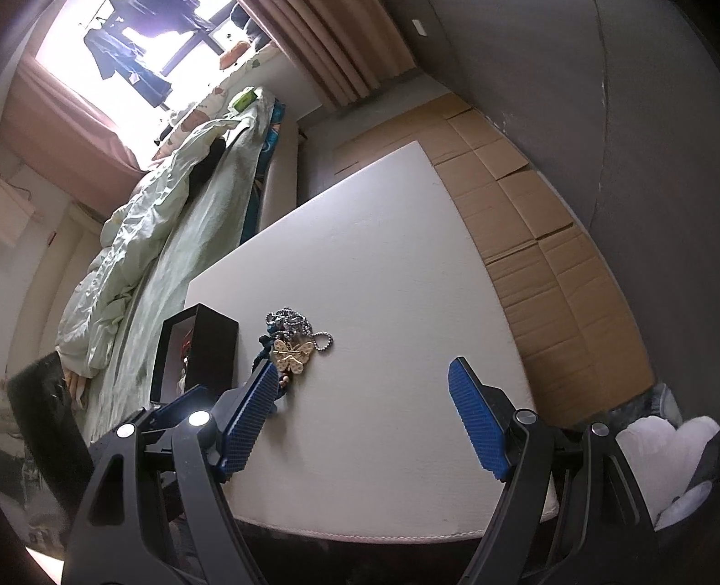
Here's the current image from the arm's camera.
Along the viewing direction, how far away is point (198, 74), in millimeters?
1602 mm
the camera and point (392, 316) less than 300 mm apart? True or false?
true
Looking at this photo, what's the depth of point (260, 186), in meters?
0.851 m
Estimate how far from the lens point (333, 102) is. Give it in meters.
1.360 m
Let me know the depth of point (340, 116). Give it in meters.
1.460 m
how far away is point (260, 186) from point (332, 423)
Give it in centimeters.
85.4 cm
